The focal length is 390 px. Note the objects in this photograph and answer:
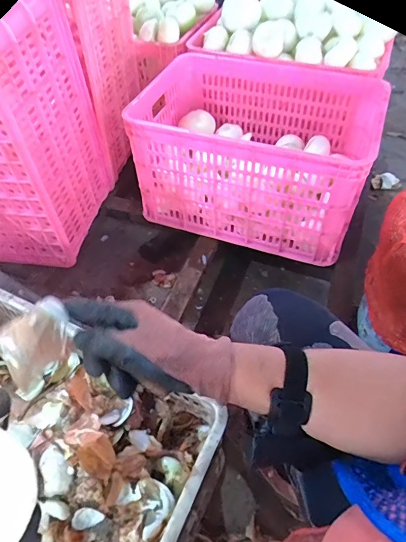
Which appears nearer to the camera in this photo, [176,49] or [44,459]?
[44,459]

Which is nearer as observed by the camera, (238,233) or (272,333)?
(272,333)

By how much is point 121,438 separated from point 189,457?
98 millimetres

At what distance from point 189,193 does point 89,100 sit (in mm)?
301

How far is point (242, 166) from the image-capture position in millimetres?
811

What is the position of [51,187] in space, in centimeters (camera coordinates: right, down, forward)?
(-30.8, -16.9, 79.7)

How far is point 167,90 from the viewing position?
987 mm

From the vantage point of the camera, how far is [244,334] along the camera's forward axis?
1.420 ft

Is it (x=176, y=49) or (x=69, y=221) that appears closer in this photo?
(x=69, y=221)

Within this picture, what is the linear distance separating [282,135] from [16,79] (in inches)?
28.28

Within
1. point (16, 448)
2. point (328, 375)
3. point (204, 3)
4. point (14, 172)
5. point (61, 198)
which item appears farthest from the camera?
point (204, 3)

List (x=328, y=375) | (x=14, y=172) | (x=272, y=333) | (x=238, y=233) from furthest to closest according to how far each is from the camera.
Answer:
(x=238, y=233) > (x=14, y=172) > (x=272, y=333) > (x=328, y=375)

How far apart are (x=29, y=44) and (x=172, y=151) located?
12.31 inches

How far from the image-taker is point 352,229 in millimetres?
1065

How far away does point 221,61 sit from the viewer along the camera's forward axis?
97.8cm

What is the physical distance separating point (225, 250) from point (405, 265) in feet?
1.806

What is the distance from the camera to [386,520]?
278 mm

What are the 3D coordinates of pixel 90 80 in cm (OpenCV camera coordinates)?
(-24.5, -41.6, 85.9)

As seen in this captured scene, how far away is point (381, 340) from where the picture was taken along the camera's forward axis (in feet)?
2.441

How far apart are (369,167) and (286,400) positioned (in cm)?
56.6

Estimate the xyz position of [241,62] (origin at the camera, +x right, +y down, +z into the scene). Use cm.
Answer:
(9.6, -51.2, 96.8)

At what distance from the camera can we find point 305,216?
0.874 meters

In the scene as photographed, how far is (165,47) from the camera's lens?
3.403ft
